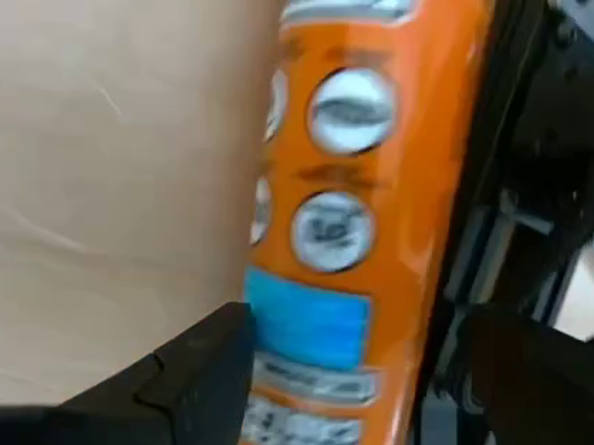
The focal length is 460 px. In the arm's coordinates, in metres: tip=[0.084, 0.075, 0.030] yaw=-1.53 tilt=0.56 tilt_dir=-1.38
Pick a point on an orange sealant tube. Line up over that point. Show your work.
Orange sealant tube: at (384, 33)
Spot straight below the gripper: (358, 310)
Offset right in the image ≈ 0.000 m
Offset up in the image ≈ 0.060 m
Image right, in the arm's axes = (cos(yaw), sin(yaw)) = (cos(-1.53), sin(-1.53)) = (0.041, -0.999)
Image up, in the arm's axes = (-sin(yaw), cos(yaw)) = (0.999, 0.041)
Move = offset right * image right + offset up * image up = 0.000 * (0.041, -0.999) + 0.060 * (0.999, 0.041) = (0.060, 0.002) m
Target = tip + move = (0.084, 0.075) + (0.060, 0.002) = (0.144, 0.077) m
Distance to move = sqrt(0.060^2 + 0.002^2) = 0.060 m
Lined up already (within 0.02 m)? 0.060 >= 0.02, so no
